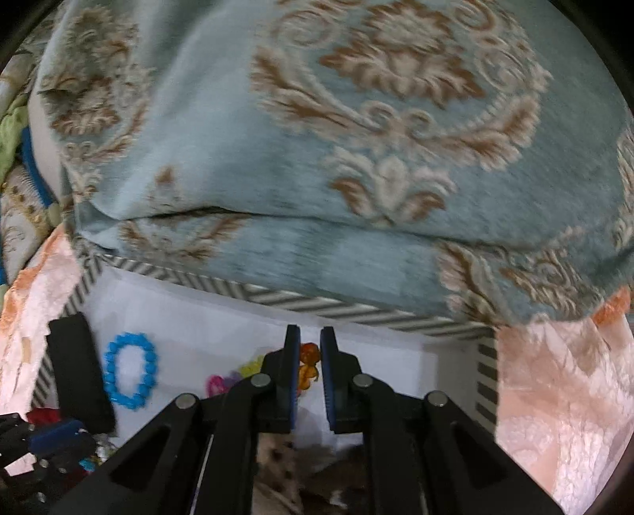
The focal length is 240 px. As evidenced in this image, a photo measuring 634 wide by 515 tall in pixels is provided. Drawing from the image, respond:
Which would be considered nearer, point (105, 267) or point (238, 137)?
point (238, 137)

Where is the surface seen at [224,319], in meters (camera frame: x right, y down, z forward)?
(-0.056, 0.033, 0.157)

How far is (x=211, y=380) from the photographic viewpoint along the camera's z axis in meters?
0.132

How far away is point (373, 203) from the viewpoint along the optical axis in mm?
140

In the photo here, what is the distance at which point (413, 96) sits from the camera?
105mm

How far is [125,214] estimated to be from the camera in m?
0.205

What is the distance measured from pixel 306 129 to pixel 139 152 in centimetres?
17.6

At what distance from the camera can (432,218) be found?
135 millimetres

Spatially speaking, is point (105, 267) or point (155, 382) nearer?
point (155, 382)

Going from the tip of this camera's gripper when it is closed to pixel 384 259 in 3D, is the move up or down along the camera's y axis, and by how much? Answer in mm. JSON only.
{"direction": "up", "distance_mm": 44}

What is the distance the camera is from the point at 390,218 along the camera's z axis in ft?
0.469

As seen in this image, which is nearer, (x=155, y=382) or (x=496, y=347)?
(x=496, y=347)

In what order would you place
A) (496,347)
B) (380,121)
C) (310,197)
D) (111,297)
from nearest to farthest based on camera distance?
(496,347) < (380,121) < (310,197) < (111,297)

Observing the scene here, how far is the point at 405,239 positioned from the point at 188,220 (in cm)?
17.1

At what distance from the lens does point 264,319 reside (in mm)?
152

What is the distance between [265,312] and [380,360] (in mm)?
76

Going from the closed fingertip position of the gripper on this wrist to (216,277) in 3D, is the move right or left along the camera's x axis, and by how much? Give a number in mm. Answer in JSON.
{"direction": "left", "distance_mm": 55}

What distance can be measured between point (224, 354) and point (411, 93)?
200mm

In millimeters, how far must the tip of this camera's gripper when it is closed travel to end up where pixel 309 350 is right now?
8

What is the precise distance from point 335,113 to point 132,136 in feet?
0.681

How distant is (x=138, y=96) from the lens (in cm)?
14.7

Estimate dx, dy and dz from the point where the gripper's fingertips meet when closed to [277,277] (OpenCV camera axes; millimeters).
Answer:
(-20, -32, 28)

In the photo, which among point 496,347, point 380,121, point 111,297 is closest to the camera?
point 496,347

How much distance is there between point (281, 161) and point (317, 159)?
0.022 m

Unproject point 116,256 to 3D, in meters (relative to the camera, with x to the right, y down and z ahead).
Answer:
(-0.171, -0.012, 0.169)

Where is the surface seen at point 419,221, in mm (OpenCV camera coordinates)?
(71, -31, 138)

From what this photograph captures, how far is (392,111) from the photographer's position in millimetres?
113
